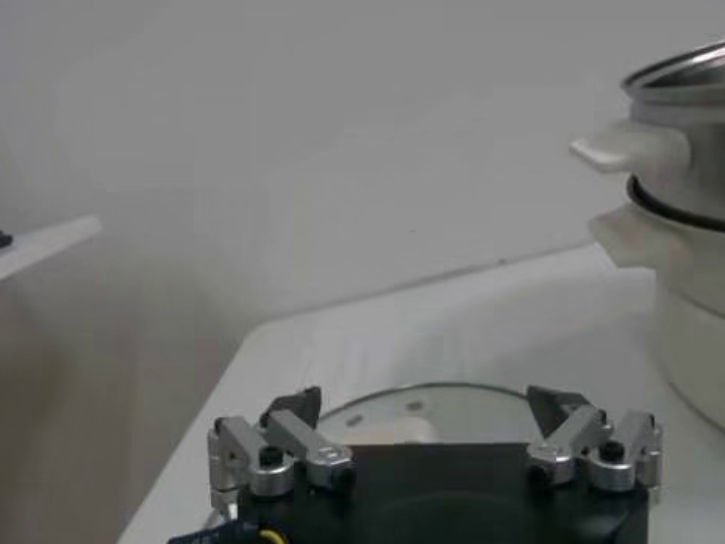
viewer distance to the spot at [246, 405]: 0.544 meters
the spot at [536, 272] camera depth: 0.621 meters
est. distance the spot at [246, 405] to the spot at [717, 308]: 0.434 meters
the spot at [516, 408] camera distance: 0.388 meters
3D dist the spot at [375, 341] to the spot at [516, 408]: 0.225 meters
